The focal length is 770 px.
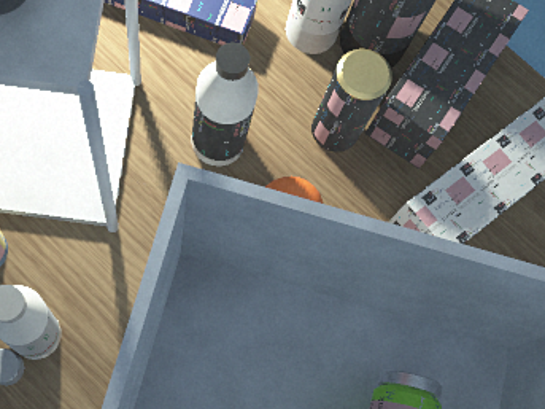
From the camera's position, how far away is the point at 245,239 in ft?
2.313

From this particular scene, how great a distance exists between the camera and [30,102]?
82.4 centimetres

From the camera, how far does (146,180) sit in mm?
827

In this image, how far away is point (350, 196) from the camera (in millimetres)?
853

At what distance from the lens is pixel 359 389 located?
0.783 meters

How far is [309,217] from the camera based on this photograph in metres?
0.612

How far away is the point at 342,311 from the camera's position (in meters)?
0.807

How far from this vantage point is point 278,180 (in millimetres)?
790
